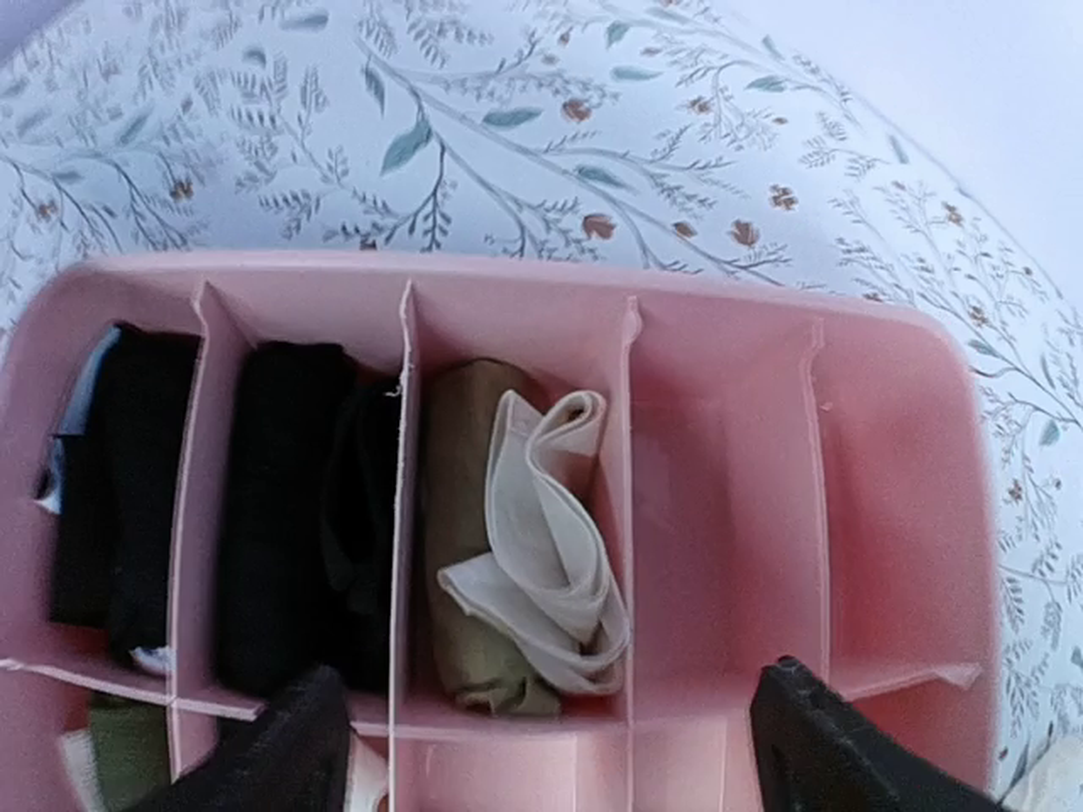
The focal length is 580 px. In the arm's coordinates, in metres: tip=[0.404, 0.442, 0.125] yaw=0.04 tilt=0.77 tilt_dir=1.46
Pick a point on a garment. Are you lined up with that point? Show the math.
Garment: pixel (544, 587)
Spot straight below the gripper: (521, 660)
Error right in the picture: about 0.006 m
Error up in the picture: about 0.021 m
Picture right, in the arm's axes = (cos(yaw), sin(yaw)) = (cos(0.04), sin(0.04)) = (0.999, 0.040)
Picture up, in the arm's axes = (-sin(yaw), cos(yaw)) = (-0.040, 0.999)
Move = error right * picture right + error up * picture up = 0.006 * (0.999, 0.040) + 0.021 * (-0.040, 0.999) = (0.005, 0.021) m
Goal = tip + move = (0.404, 0.442) + (0.005, 0.021) = (0.409, 0.463) m
Distance to move = sqrt(0.005^2 + 0.021^2) = 0.022 m
Lined up (within 0.02 m)? 0.022 >= 0.02, so no
